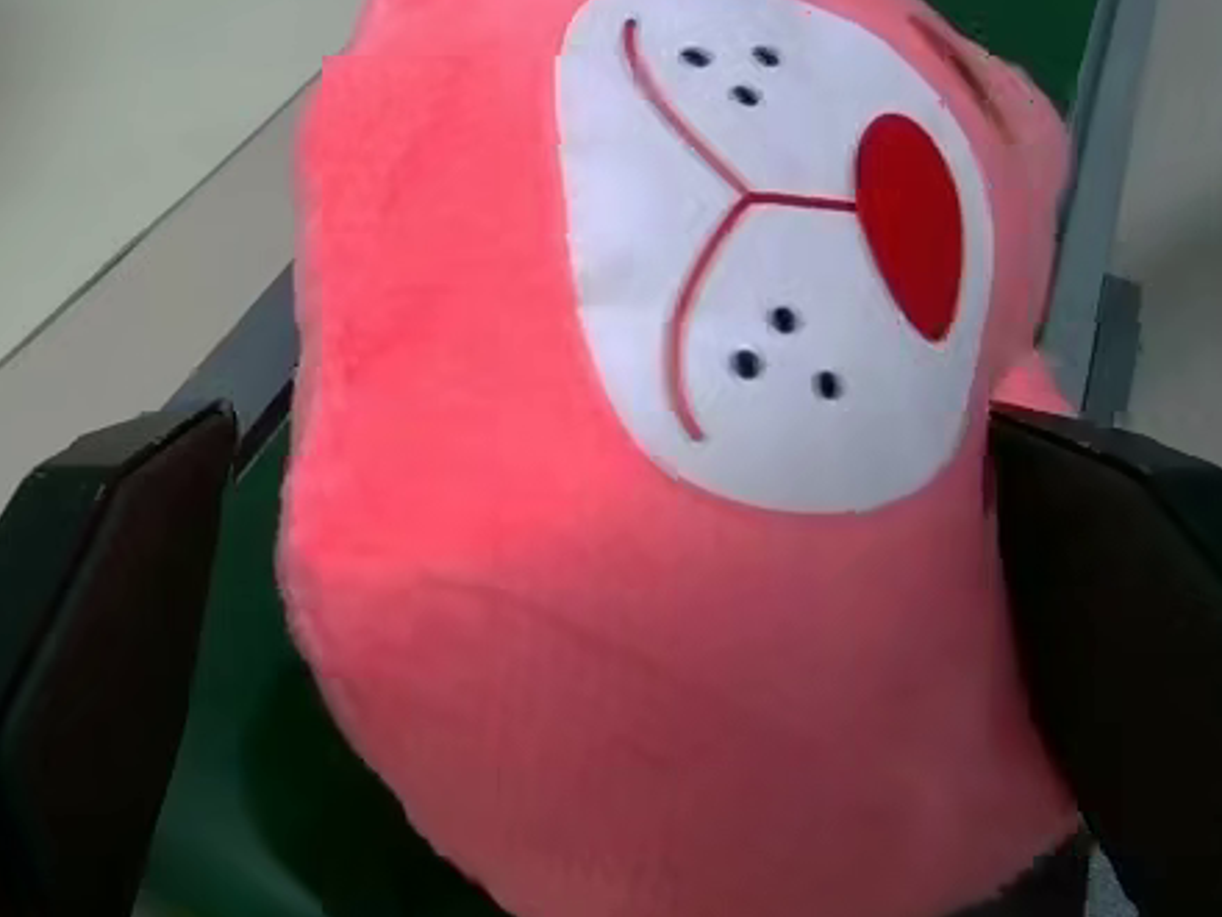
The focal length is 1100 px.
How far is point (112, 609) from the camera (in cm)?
7.5
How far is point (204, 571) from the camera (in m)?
0.096
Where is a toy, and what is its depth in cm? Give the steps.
Pixel: (676, 248)
Edges: (299, 440), (985, 432)
Apparent size = sqrt((985 - 299)**2 + (440 - 432)**2) = 686 px
True size ~ 5.6 cm
Depth = focal length * true size / apparent size = 1100 * 5.6 / 686 = 9.0 cm
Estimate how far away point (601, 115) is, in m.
0.088
